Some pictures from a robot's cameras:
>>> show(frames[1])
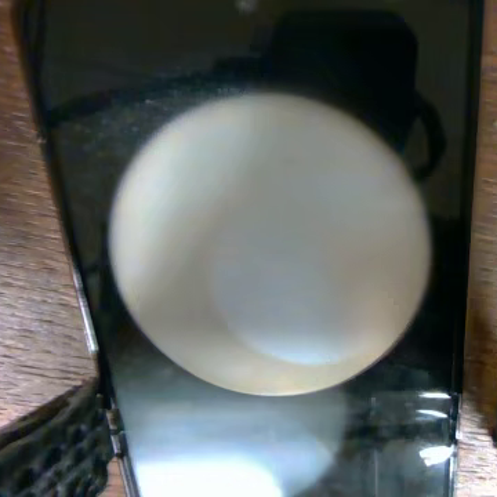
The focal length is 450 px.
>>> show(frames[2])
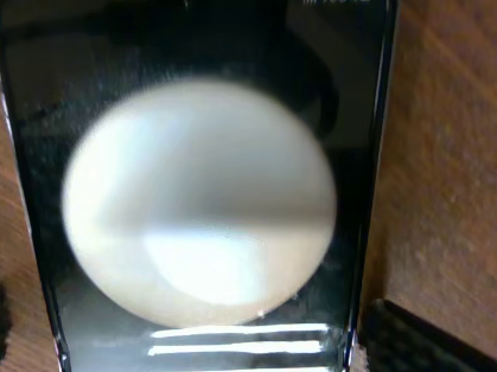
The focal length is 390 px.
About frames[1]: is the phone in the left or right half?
Left.
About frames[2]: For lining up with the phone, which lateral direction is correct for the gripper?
Left.
